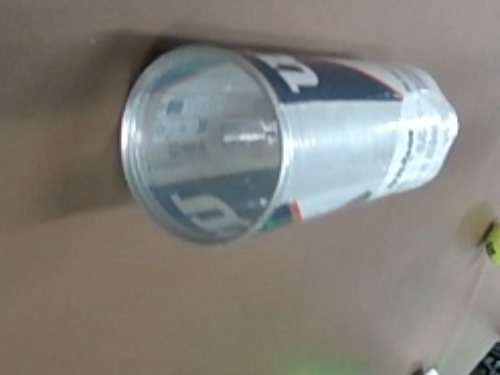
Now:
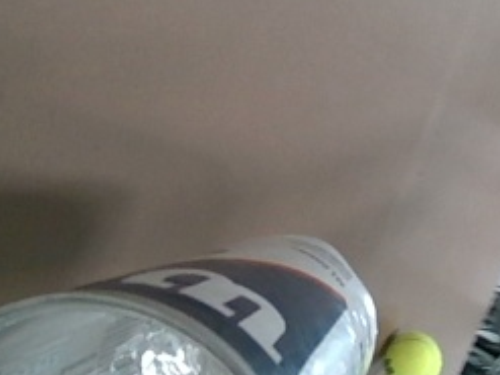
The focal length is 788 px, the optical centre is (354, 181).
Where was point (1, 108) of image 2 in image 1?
[328, 4]
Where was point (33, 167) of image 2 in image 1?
[334, 45]
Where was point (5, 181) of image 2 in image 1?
[322, 53]
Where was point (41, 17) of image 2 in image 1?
out of view
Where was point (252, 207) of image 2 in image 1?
hidden
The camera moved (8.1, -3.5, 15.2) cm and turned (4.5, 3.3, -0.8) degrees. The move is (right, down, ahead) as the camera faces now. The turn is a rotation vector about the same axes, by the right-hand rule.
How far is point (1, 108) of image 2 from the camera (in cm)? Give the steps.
Match in image 1: (328, 4)
Lens distortion: small
Without the rotation = (328, 4) rotated by (-4.5, -3.3, 0.8) degrees = (285, 67)
Shift in x = 285 - 1 = 284 px
Pixels from centre = 285 - 354 = -69 px
Depth = (focal length * move right - pixels from centre * move ahead) / shift = (788 * 8.1 - (-69) * 15.2) / 284 = (6382.8 - (-1048.8)) / 284 = 7431.6 / 284 = 26.2 cm
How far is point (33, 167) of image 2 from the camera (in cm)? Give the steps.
Match in image 1: (334, 45)
Lens distortion: small
Without the rotation = (334, 45) rotated by (-4.5, -3.3, 0.8) degrees = (290, 107)
Shift in x = 290 - 33 = 257 px
Pixels from centre = 290 - 354 = -64 px
Depth = (focal length * move right - pixels from centre * move ahead) / shift = (788 * 8.1 - (-64) * 15.2) / 257 = (6382.8 - (-972.8)) / 257 = 7355.6 / 257 = 28.6 cm
